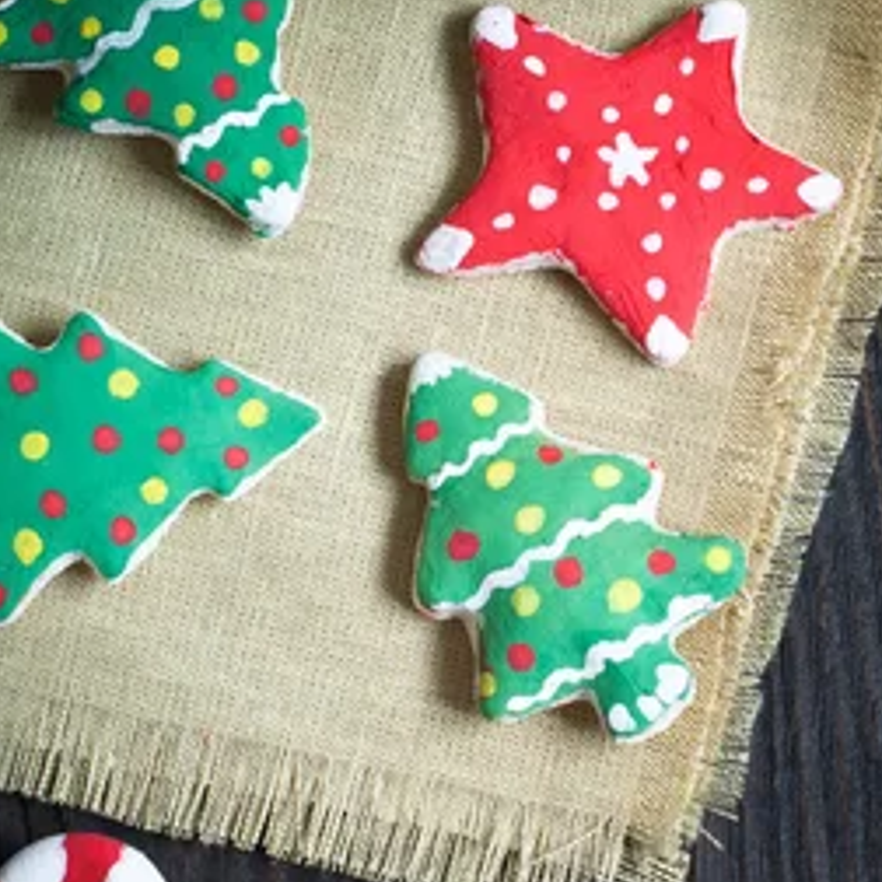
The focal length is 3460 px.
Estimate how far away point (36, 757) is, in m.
0.576
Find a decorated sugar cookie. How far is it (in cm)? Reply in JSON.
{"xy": [75, 449], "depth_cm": 56.6}
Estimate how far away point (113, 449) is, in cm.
56.7
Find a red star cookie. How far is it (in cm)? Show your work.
Position in the image: (621, 169)
Endpoints: (491, 152), (841, 194)
Span in the image = √((841 - 491)² + (194 - 152)²) = 353 px
Actual span ≈ 5.9 cm
Distance from the camera = focal length × actual span / span in the image = 3460 × 5.9 / 353 = 57.8 cm
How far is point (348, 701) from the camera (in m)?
0.580
